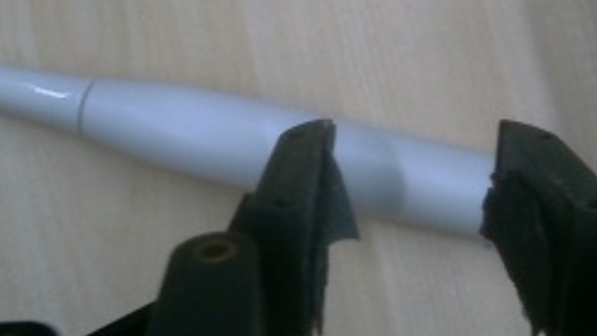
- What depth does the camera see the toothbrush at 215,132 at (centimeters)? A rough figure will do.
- Roughly 14 cm from the viewpoint.
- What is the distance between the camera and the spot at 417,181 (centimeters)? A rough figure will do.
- Roughly 14 cm from the viewpoint.
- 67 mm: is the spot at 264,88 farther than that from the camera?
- Yes.
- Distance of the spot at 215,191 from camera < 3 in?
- No.
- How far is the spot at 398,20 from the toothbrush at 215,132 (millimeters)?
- 73 mm
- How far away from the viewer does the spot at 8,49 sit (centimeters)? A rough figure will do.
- The depth is 16 cm.
